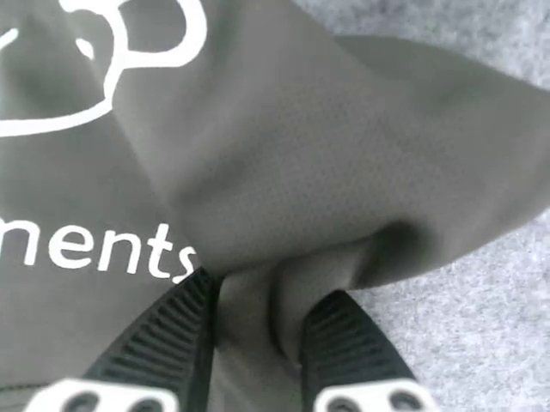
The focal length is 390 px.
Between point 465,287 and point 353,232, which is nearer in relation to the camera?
point 353,232

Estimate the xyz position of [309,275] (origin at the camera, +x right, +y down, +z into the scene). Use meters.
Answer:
(0.008, 0.020, 0.113)

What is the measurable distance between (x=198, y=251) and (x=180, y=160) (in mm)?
29

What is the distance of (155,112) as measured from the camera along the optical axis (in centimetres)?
10.9

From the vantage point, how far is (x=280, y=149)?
103 mm

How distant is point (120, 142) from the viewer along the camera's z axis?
114mm

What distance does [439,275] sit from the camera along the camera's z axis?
148mm

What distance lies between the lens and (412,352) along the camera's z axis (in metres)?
0.158

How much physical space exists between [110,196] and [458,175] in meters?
0.100

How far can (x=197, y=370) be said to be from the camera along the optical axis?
89 mm

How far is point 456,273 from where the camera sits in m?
0.148

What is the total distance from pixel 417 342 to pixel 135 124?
0.132 meters

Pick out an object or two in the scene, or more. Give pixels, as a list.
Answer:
- black shirt (284, 171)

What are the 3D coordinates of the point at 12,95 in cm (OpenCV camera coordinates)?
(-7.5, -3.0, 10.6)

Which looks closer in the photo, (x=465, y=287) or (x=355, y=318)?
(x=355, y=318)

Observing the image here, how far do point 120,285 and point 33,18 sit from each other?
0.081m

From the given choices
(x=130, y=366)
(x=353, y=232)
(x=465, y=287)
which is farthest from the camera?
(x=465, y=287)

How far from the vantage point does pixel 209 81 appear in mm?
105
